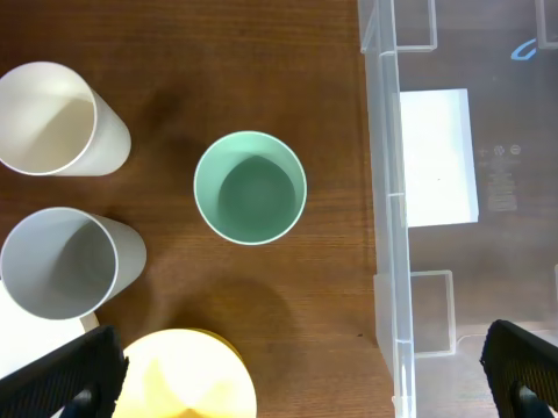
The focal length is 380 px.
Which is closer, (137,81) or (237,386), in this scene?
(237,386)

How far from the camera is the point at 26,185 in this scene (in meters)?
0.352

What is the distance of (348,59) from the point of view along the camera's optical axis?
34.8cm

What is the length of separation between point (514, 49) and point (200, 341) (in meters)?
0.394

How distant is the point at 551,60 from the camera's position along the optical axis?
336 millimetres

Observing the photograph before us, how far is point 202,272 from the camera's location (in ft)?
1.124

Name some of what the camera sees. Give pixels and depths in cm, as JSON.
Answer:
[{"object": "grey cup", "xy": [64, 261], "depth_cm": 31.9}, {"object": "green cup", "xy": [250, 188], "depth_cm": 33.9}, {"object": "white cup", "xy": [45, 116], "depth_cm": 31.5}]

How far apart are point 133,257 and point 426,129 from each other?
274mm

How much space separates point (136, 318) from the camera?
1.124 feet

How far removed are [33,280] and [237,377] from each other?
0.579 ft

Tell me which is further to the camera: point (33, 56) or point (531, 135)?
point (33, 56)

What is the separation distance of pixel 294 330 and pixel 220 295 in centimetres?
7.3

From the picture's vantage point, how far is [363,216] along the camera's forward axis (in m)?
0.340

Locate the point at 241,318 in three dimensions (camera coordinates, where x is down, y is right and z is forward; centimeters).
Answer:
(9.8, -3.3, 34.0)

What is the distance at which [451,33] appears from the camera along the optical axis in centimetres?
34.1

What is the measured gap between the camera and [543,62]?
0.336 metres

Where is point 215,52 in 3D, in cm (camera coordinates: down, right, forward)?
(-14.4, -5.8, 35.2)

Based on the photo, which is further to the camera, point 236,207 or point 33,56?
point 33,56
